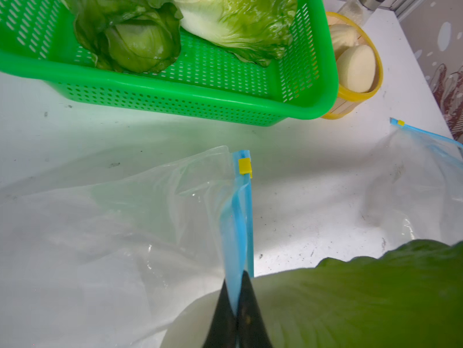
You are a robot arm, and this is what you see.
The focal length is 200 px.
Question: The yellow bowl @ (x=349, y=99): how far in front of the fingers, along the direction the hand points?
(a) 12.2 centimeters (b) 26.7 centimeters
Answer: b

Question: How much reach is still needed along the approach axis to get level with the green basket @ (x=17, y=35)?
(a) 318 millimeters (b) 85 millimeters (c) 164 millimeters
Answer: c

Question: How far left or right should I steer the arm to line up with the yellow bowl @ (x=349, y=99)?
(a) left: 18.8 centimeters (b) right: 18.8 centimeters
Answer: b

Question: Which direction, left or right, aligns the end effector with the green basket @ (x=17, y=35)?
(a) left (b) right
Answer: a

